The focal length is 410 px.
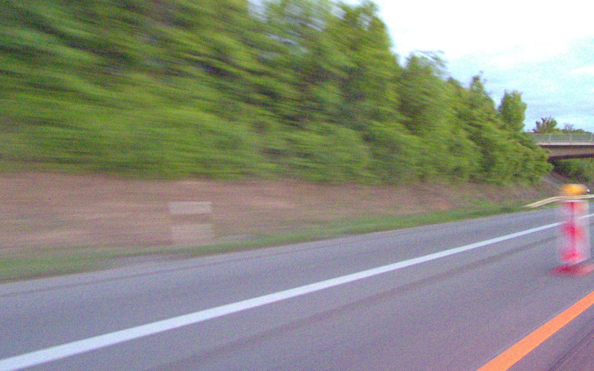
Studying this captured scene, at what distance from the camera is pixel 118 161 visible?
12.0 meters

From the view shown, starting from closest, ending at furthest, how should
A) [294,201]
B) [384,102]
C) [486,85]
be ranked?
[294,201], [384,102], [486,85]

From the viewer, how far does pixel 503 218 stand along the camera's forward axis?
1878 cm

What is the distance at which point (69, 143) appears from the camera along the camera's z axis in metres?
11.5

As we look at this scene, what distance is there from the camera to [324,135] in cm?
2247

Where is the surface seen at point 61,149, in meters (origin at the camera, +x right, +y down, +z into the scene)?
(-6.76, -1.00, 11.14)

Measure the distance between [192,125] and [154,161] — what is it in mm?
2061

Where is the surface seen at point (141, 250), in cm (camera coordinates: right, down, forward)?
(-338, 137, 858)

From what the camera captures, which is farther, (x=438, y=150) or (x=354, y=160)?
(x=438, y=150)

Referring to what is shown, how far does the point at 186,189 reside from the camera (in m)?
13.7

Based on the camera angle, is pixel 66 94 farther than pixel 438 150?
No

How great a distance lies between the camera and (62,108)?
11679mm

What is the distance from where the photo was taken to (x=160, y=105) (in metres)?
14.2

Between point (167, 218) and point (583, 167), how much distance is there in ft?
289

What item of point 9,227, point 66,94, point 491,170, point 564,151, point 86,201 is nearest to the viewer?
point 9,227

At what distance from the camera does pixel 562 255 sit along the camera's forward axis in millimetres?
9245

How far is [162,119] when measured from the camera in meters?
14.3

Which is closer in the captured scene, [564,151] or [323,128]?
[323,128]

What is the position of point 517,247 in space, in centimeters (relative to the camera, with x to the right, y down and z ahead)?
(539, 145, 1039)

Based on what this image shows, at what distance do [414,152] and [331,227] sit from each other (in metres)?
13.0

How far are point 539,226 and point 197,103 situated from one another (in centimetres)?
1364

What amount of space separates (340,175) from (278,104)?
4722 mm

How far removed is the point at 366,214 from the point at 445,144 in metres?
13.8
